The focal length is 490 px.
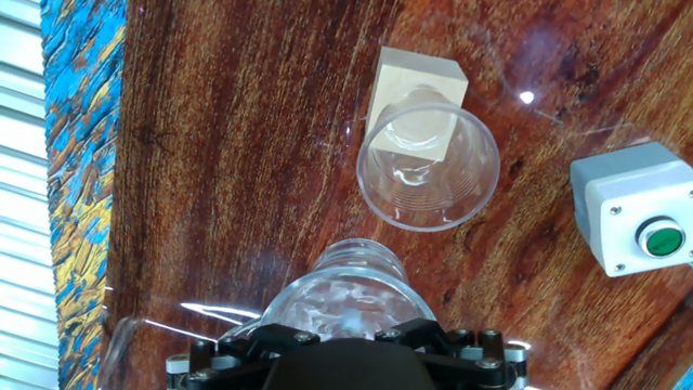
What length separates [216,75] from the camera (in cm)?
40.0

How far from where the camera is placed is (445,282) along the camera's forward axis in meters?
0.485

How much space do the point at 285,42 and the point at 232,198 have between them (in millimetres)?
153

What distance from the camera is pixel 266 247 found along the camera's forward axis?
479 mm

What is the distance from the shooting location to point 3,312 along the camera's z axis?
552mm

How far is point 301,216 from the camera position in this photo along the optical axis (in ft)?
1.505

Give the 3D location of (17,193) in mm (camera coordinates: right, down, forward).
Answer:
(-319, -8, 469)

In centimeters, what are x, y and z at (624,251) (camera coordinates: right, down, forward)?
(20.5, 3.8, 36.9)

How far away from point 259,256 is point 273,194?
72 millimetres

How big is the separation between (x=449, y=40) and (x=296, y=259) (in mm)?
247

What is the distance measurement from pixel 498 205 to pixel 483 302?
113 millimetres

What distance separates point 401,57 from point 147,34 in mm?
201

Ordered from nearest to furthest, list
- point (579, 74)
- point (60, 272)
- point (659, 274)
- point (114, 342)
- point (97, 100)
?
point (579, 74) → point (97, 100) → point (659, 274) → point (60, 272) → point (114, 342)

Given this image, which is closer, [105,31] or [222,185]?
[105,31]

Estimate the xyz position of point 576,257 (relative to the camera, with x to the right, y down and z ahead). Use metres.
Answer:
(0.212, 0.052, 0.461)

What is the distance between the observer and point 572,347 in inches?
20.27

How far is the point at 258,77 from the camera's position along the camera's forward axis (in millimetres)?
398

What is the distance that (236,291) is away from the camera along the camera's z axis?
0.508m

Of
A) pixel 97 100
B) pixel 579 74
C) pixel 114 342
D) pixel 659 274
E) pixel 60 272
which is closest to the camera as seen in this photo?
pixel 579 74

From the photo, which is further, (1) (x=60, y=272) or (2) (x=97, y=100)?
(1) (x=60, y=272)

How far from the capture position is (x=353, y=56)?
1.264ft

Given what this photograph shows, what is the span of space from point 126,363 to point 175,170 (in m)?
0.270
